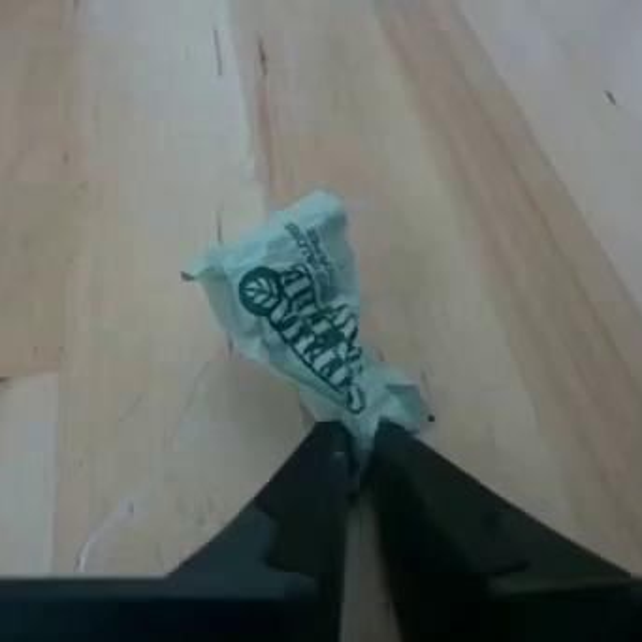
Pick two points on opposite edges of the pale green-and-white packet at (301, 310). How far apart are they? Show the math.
Actual span ~ 4.0 cm
Endpoints: (257, 230), (371, 439)
Apparent span = sqrt((371 - 257)**2 + (439 - 230)**2) = 238 px
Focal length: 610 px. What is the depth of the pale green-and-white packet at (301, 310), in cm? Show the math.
Depth = focal length * actual span / apparent span = 610 * 4.0 / 238 = 10.3 cm
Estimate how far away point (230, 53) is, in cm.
16.2
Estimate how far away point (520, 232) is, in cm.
13.1
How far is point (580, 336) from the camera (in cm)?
11.8
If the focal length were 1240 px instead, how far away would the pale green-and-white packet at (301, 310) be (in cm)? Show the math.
Depth = focal length * actual span / apparent span = 1240 * 4.0 / 238 = 20.8 cm
